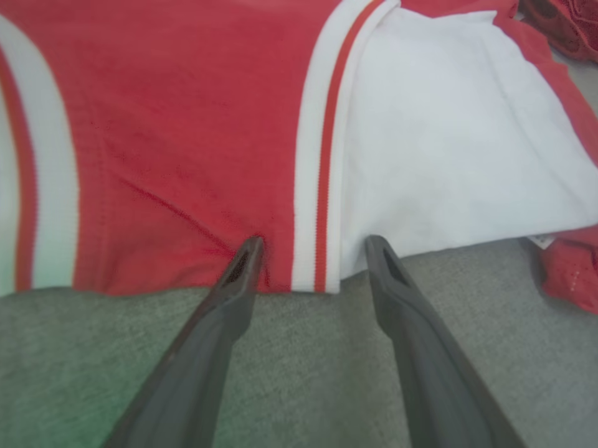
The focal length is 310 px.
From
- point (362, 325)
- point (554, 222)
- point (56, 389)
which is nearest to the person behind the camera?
point (56, 389)

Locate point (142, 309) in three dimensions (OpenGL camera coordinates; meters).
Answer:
(-0.043, -0.023, -0.082)

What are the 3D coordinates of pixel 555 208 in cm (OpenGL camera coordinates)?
(10.8, 0.7, -11.9)

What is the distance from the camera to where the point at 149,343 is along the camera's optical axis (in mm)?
79

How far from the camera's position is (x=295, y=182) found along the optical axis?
0.107 metres

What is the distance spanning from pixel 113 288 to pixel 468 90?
6.13 inches

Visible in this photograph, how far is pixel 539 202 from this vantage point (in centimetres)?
12.0

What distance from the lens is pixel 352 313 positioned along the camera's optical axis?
0.098m

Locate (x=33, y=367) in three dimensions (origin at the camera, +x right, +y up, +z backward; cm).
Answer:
(-6.6, -3.5, -7.1)

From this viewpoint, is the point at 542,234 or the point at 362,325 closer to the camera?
the point at 362,325

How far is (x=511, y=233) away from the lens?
0.392 feet

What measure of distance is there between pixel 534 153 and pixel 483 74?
44 mm

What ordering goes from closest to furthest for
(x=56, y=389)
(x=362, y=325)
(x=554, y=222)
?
(x=56, y=389), (x=362, y=325), (x=554, y=222)

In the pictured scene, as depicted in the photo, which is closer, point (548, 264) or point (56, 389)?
point (56, 389)

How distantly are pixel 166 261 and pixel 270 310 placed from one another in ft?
0.114

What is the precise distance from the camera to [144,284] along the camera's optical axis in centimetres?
8.6

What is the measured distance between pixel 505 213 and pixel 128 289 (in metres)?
0.139

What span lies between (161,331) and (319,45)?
117 millimetres

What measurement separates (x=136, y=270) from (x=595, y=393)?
183 mm

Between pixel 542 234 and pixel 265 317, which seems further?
pixel 542 234

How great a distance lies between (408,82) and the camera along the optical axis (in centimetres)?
12.6

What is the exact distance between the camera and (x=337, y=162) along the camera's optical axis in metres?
0.110

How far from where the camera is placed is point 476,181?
12.0cm
